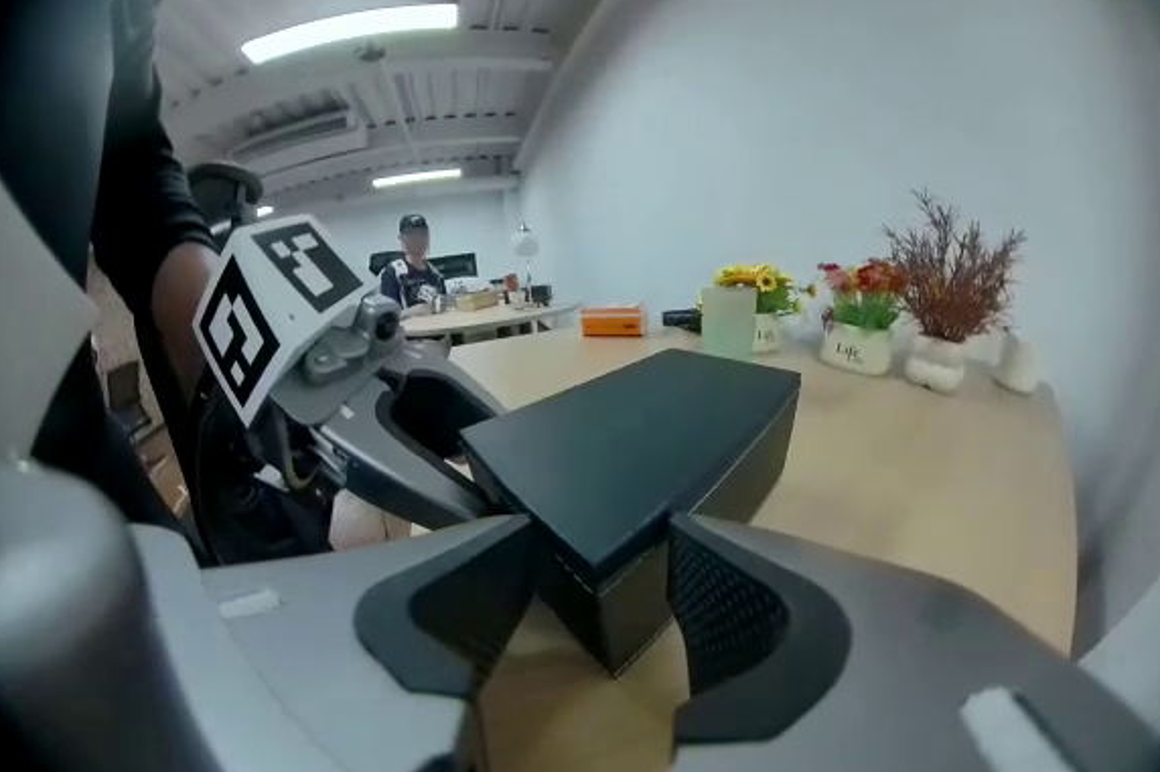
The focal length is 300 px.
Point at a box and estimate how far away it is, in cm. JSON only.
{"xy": [595, 319], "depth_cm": 73.8}
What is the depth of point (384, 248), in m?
3.738
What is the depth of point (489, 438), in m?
0.157
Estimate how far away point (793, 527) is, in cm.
18.6
